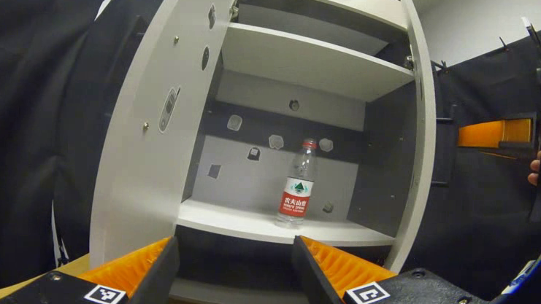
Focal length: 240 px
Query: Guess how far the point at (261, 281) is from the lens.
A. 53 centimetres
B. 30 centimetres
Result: A
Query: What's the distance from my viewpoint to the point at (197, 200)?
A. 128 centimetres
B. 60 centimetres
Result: B
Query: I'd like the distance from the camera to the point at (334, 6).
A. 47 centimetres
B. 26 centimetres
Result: A
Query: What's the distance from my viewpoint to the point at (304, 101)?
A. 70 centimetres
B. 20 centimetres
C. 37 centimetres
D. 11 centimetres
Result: A
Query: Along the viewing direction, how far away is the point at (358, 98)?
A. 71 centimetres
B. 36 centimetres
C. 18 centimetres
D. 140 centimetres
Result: A
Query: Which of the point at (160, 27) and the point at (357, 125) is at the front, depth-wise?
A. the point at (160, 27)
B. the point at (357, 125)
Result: A
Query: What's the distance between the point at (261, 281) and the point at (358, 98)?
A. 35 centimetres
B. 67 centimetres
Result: B
